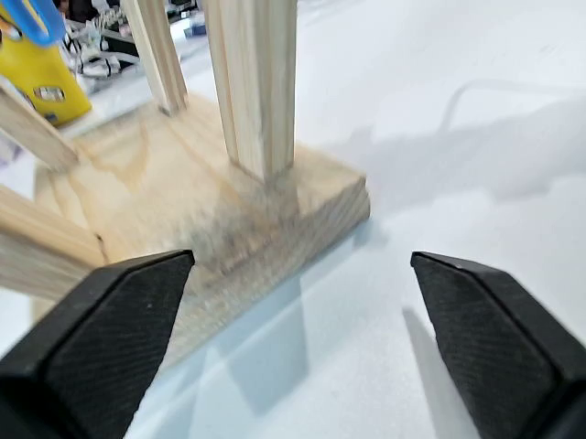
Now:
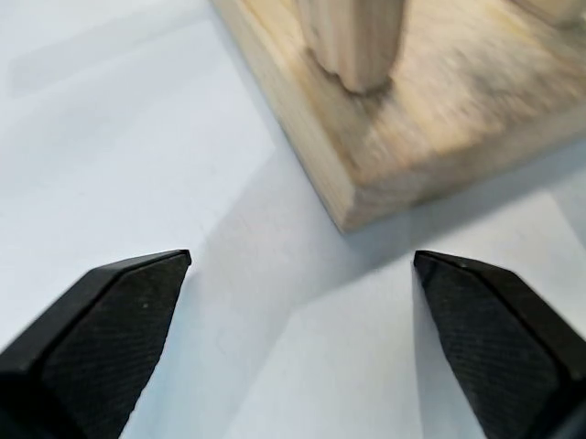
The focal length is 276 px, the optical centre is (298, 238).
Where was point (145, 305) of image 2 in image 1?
on the gripper
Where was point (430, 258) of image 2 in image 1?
on the gripper
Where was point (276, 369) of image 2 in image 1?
out of view
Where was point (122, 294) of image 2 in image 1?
on the gripper
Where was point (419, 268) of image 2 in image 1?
on the gripper
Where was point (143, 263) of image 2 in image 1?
on the gripper
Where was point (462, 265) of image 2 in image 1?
on the gripper
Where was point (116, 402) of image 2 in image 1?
on the gripper
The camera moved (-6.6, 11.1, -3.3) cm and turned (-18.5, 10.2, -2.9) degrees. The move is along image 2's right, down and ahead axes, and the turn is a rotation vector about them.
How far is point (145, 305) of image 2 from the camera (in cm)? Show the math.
Match in image 1: it moves with the camera, so can't triangulate
Depth by eye ≈ 7.5 cm
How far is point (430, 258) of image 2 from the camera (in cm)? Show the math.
Match in image 1: it moves with the camera, so can't triangulate
Depth by eye ≈ 8.0 cm
